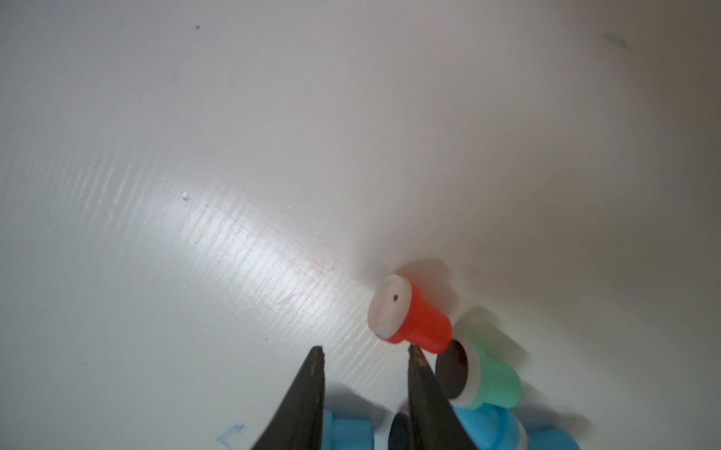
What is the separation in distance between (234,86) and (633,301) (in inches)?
8.14

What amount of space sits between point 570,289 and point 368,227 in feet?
0.334

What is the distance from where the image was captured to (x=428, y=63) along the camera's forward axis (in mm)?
104

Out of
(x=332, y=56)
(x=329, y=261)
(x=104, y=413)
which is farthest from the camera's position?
(x=104, y=413)

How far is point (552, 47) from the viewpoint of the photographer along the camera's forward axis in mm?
101

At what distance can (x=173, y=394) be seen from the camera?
0.486ft

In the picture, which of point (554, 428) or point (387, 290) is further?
point (554, 428)

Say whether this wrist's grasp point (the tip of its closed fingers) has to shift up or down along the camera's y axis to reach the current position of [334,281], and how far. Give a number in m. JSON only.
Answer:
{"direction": "up", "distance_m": 0.022}

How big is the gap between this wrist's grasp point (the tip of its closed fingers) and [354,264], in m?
0.043

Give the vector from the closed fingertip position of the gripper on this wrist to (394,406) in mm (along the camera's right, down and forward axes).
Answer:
(15, 47, 48)

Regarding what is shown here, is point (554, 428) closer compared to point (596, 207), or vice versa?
point (596, 207)

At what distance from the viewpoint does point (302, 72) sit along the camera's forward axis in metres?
0.105

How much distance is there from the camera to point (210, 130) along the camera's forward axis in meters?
0.112

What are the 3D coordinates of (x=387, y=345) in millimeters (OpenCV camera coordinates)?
(11, 62, 134)

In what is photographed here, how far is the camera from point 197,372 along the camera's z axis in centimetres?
14.4

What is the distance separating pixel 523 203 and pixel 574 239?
1.15 inches

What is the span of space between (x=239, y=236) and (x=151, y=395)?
11.3 cm

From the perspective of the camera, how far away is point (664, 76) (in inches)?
3.95

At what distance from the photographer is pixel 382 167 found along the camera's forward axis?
0.113 meters

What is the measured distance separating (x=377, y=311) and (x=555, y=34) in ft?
0.417

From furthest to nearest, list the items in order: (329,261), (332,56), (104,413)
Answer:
(104,413) > (329,261) > (332,56)

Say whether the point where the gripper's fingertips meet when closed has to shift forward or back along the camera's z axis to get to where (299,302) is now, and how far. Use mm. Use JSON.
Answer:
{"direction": "forward", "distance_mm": 36}

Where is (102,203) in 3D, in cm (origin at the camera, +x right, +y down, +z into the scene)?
(-12.9, -0.8, 12.3)

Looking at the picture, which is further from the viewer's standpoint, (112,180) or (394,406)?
(394,406)

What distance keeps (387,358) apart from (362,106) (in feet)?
0.391

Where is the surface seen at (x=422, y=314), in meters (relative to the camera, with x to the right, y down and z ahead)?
(0.023, 0.036, 0.105)

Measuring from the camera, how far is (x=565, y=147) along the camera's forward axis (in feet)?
0.356
